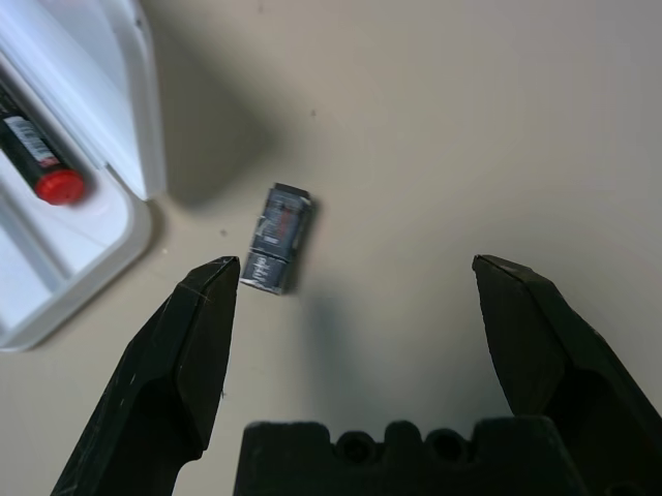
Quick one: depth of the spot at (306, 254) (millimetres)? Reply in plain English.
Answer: Estimated at 172 mm.
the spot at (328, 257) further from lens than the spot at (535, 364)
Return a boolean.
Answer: true
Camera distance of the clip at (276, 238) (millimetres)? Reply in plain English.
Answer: Somewhere near 165 mm.
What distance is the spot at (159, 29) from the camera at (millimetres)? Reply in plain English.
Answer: 199 mm.
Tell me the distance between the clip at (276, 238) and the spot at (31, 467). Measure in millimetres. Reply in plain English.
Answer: Around 133 mm, point to point.
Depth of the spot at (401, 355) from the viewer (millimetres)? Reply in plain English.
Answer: Maybe 162 mm.
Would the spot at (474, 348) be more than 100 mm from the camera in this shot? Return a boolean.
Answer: true
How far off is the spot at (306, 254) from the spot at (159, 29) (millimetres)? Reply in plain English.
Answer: About 135 mm, straight-line.
